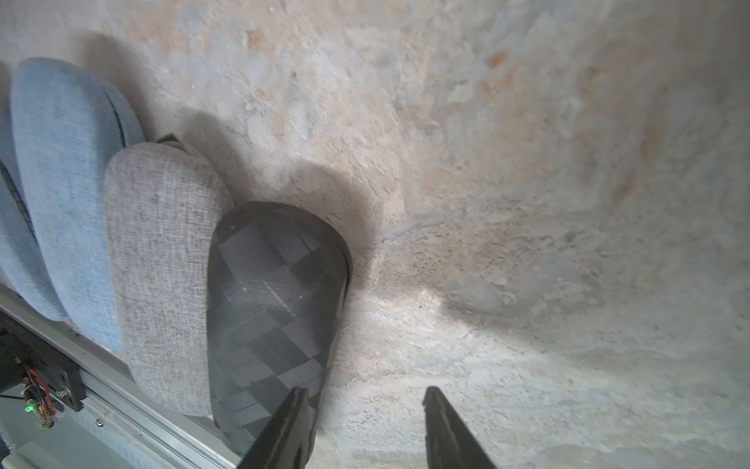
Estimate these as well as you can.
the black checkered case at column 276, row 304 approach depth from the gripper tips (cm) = 2.1
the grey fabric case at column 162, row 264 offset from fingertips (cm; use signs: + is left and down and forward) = (9.6, -2.6, 4.3)
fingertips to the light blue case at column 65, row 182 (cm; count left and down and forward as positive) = (15.4, -5.5, 7.0)
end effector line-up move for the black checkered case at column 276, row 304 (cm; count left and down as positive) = (3.6, -2.1)
